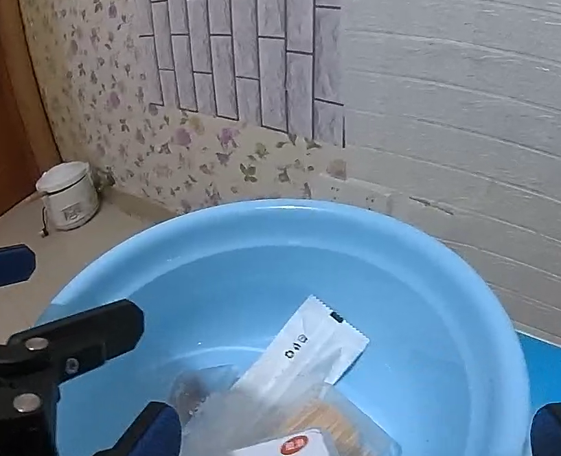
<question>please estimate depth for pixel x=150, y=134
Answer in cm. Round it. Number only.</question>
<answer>127</answer>
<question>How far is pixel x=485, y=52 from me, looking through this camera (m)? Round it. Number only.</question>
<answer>0.56</answer>
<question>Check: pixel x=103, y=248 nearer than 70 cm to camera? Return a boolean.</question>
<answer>false</answer>
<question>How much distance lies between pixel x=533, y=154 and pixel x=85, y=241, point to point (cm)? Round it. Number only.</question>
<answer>149</answer>
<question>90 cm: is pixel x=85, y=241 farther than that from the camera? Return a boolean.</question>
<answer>true</answer>
